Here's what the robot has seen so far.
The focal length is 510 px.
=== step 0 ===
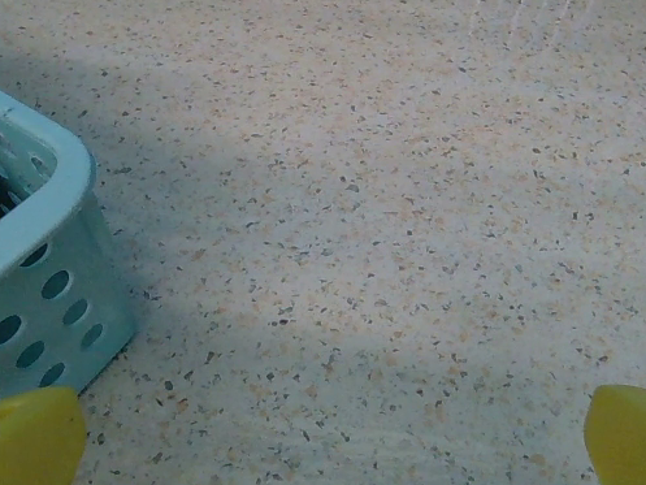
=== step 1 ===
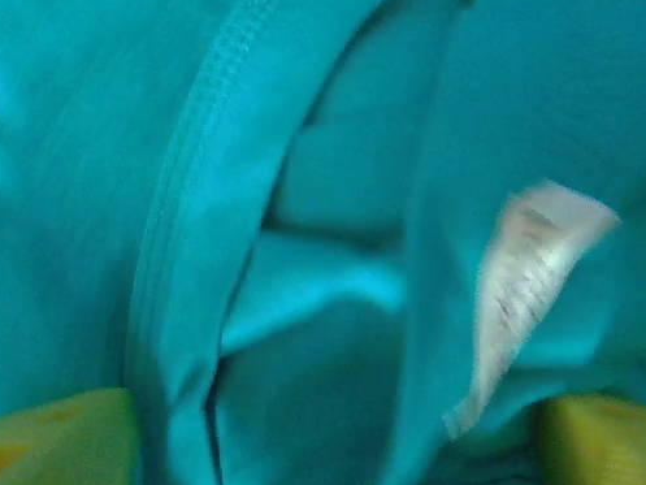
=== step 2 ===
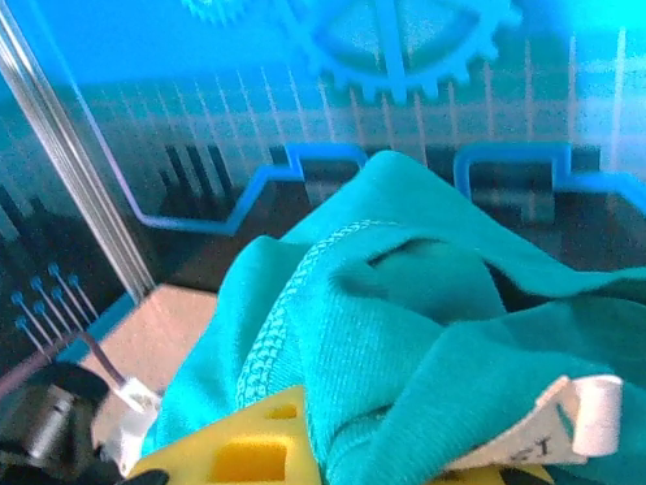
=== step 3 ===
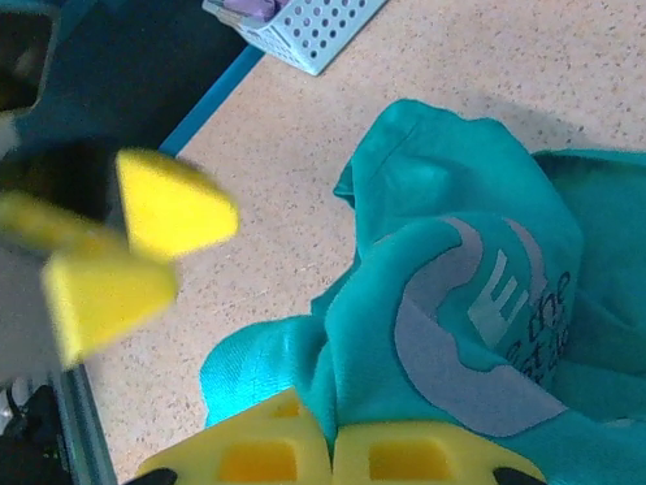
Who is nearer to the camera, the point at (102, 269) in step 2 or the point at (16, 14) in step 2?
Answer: the point at (16, 14) in step 2
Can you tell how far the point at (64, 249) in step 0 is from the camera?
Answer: about 12.1 cm
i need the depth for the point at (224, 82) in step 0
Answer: about 26.0 cm
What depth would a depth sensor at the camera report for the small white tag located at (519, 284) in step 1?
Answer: about 7.3 cm
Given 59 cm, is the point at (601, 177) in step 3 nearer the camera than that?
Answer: yes
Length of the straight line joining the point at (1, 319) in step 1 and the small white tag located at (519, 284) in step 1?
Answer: about 8.3 cm
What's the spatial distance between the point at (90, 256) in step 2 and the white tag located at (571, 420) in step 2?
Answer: about 99.4 cm
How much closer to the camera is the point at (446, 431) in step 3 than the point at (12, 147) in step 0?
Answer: 6.5 cm
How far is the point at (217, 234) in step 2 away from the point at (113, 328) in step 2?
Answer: about 31.8 cm
